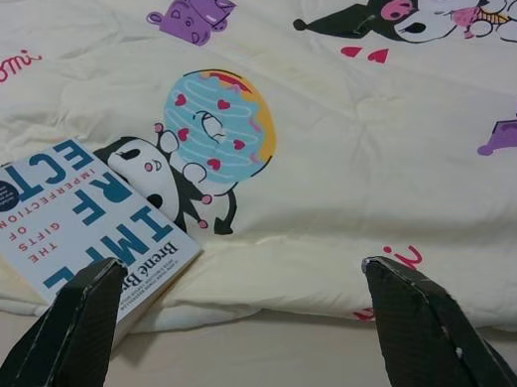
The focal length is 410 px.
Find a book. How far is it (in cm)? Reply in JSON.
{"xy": [70, 229], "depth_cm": 37.9}
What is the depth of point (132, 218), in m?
0.400
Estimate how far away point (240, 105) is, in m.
0.428
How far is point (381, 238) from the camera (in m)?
0.361
